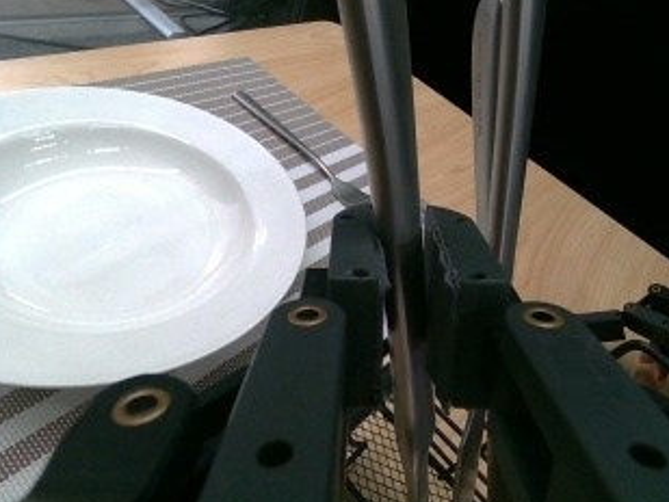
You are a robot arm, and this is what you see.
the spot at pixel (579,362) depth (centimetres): 6.2
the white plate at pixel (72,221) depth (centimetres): 27.7
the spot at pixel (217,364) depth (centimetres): 24.9
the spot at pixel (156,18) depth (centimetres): 176.3
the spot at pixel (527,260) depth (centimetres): 37.4
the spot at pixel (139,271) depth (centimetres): 26.6
